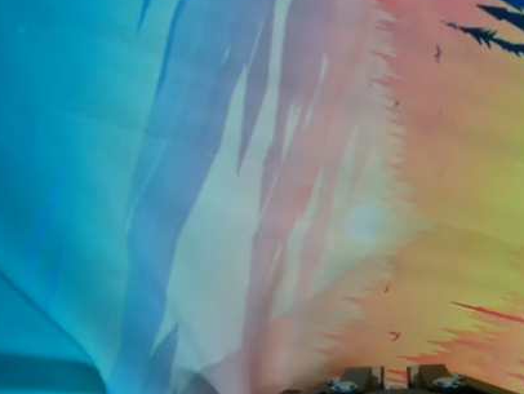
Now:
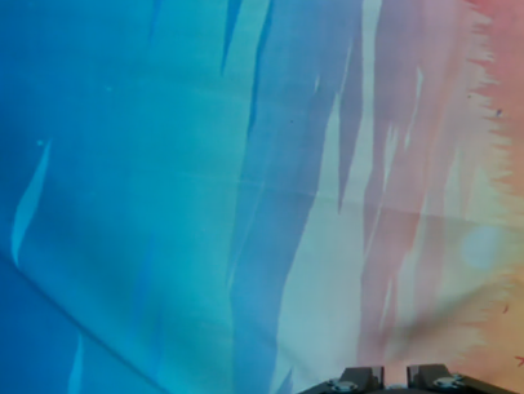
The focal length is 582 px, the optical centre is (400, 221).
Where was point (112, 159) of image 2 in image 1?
[22, 101]
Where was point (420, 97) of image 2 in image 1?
[323, 79]
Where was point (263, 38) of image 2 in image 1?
[180, 5]
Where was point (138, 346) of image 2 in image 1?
[30, 281]
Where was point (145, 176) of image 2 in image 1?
[52, 120]
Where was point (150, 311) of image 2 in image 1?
[44, 249]
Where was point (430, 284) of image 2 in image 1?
[317, 253]
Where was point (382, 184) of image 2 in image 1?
[281, 155]
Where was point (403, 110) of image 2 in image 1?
[307, 89]
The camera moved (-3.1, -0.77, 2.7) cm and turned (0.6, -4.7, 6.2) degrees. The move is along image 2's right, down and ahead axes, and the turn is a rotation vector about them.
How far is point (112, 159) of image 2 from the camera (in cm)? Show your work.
Match in image 1: (22, 101)
Lens distortion: small
Without the rotation = (22, 101) rotated by (-0.6, 4.7, -6.2) degrees = (77, 150)
Disparity in x = 77 − 112 = -35 px
Pixels from centre = 77 − 400 = -323 px
Depth = (focal length × move right − pixels from centre × move ahead) / disparity = (582 × (-3.1) − (-323) × 2.7) / (-35) = (-1804.2 − (-872.1)) / (-35) = -932.1 / (-35) = 26.6 cm
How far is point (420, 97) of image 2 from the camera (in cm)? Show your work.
Match in image 1: (323, 79)
Lens distortion: small
Without the rotation = (323, 79) rotated by (-0.6, 4.7, -6.2) degrees = (357, 93)
Disparity in x = 357 − 420 = -63 px
Pixels from centre = 357 − 400 = -43 px
Depth = (focal length × move right − pixels from centre × move ahead) / disparity = (582 × (-3.1) − (-43) × 2.7) / (-63) = (-1804.2 − (-116.1)) / (-63) = -1688.1 / (-63) = 26.8 cm
